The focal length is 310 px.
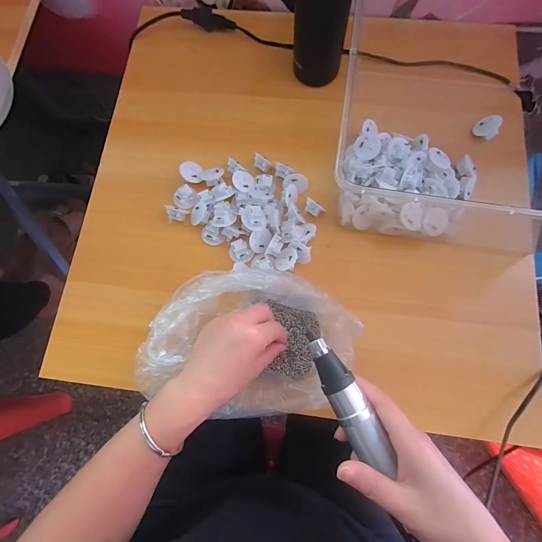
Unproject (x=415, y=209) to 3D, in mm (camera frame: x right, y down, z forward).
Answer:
(173, -73, 372)

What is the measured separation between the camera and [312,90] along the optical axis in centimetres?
49.0

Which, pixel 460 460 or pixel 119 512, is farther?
pixel 460 460

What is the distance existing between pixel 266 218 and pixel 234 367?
20.2cm

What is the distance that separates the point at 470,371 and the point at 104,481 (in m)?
0.406

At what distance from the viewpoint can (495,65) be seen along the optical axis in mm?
504

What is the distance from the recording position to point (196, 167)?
43.3 cm

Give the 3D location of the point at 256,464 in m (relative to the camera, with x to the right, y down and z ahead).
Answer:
(-0.021, 0.295, 0.473)

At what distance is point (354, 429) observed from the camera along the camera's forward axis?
26.0 cm

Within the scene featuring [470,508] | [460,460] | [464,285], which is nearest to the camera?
[470,508]

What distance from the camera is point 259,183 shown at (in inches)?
16.80

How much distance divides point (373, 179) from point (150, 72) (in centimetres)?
39.4

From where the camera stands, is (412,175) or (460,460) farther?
(460,460)

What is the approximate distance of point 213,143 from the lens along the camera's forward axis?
476 mm

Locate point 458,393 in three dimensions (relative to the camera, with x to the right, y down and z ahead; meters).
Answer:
(0.226, 0.147, 0.373)

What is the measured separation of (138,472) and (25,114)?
1111 millimetres

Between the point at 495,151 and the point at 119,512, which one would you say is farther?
the point at 495,151

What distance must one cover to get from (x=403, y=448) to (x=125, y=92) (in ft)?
1.932

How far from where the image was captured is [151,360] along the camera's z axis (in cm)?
34.1

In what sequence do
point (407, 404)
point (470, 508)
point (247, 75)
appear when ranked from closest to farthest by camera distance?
point (470, 508), point (407, 404), point (247, 75)

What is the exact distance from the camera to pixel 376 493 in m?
0.230

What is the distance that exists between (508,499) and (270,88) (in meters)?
1.157

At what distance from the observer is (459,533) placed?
213 mm
